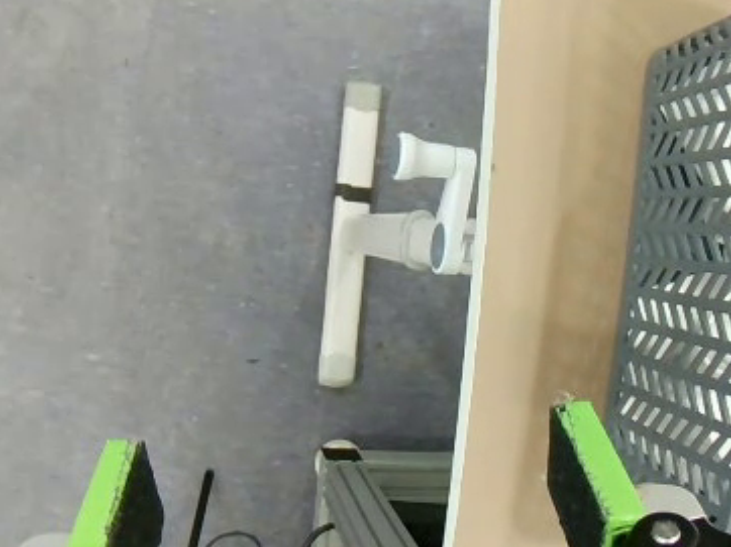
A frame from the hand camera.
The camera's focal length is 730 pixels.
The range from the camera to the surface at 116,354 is 118.6 cm.
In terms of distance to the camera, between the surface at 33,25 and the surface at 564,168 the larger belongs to the surface at 33,25.
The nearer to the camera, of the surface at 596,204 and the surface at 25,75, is the surface at 596,204.
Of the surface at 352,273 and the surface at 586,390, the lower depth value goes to the surface at 586,390.
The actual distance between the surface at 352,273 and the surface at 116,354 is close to 42.4 cm.
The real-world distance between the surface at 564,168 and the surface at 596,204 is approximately 2.8 cm.
